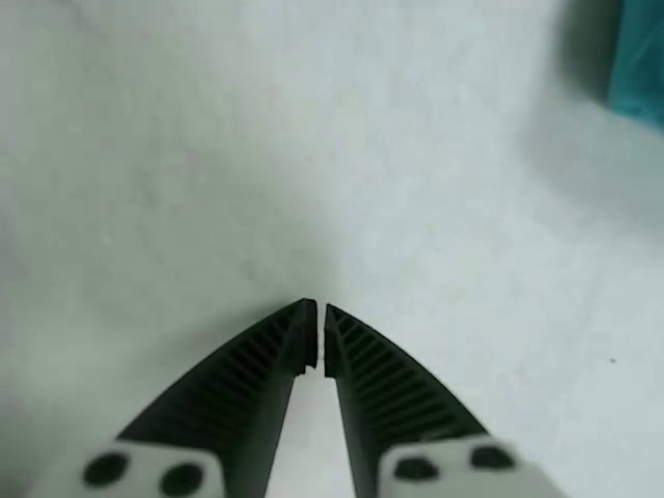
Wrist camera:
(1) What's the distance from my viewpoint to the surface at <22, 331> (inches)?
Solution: Maybe 4.7 in.
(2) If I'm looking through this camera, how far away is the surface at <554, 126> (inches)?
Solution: It's about 4.9 in away.
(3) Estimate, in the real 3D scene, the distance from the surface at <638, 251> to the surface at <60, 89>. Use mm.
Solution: Best guess: 155 mm.
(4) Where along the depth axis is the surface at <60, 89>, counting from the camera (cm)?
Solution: It's 11.2 cm away.
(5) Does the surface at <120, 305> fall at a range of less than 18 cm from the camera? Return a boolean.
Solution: True
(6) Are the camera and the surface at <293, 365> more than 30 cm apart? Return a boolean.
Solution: False
